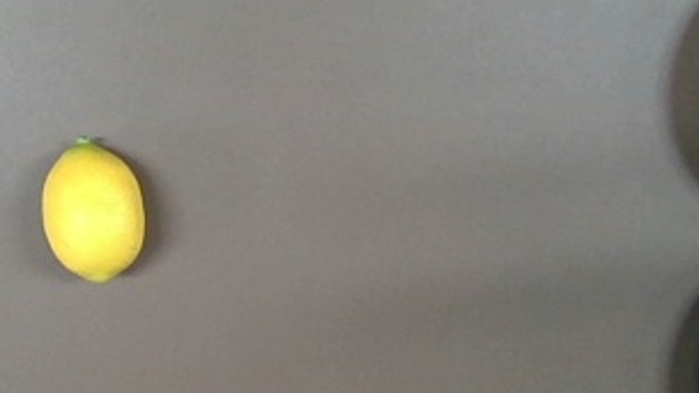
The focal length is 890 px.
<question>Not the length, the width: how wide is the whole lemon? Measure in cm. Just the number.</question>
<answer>6.2</answer>
